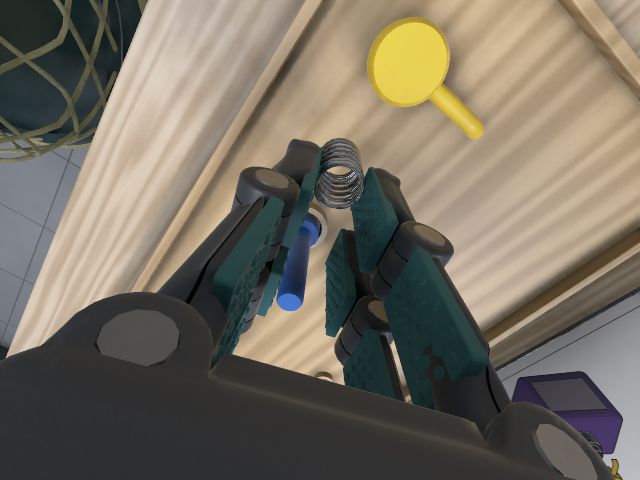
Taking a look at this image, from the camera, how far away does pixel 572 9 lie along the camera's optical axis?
14.5 centimetres

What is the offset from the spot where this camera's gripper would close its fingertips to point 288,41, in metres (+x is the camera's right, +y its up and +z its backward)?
(-0.015, 0.086, -0.023)

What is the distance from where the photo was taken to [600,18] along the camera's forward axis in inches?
5.61

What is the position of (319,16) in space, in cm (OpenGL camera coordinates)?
(0.0, 10.3, -15.5)

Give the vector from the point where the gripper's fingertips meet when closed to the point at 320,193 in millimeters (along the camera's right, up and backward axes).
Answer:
(-1, 14, -1)

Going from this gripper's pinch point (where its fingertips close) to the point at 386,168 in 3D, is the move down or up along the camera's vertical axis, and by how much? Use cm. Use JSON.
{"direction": "up", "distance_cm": 3.7}

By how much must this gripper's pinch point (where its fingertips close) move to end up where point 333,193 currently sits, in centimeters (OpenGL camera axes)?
(0.4, 1.6, -1.3)

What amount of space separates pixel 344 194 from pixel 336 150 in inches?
0.72

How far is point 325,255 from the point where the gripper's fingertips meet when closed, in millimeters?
94

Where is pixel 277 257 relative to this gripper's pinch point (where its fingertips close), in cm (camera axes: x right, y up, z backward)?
(-1.6, -1.0, 1.6)

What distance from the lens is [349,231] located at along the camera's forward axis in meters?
0.145

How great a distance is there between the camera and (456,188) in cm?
19.4

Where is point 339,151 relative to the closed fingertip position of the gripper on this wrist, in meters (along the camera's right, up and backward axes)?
(0.007, 0.032, -0.007)

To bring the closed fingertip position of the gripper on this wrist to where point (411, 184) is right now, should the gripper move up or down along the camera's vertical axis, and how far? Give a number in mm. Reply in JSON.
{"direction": "up", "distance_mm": 28}

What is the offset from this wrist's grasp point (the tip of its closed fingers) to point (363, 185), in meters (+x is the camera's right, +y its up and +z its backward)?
(0.015, 0.017, 0.004)

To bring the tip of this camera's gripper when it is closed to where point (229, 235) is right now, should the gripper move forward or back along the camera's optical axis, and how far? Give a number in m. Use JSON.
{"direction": "back", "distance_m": 0.068}

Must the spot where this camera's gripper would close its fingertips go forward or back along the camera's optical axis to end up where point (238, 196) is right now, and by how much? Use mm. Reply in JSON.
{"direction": "back", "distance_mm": 46}

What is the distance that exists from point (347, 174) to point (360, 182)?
0.117 ft

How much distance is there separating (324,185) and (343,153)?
17 millimetres

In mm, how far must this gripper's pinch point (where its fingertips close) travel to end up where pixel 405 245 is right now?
46
